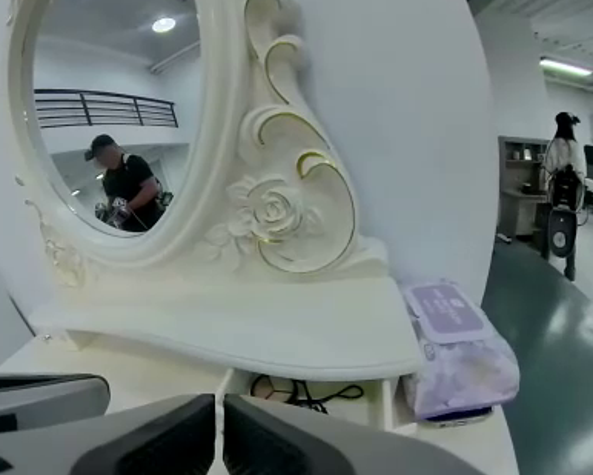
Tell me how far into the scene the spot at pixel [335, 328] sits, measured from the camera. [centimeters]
roughly 20.8 centimeters
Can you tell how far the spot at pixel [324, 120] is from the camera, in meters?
roughly 0.253 meters
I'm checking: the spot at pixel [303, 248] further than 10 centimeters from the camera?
yep
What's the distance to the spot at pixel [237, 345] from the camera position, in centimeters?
roughly 19.3 centimeters
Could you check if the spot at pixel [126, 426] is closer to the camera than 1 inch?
nope
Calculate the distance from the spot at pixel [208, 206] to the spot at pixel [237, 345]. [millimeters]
roughly 165 millimeters
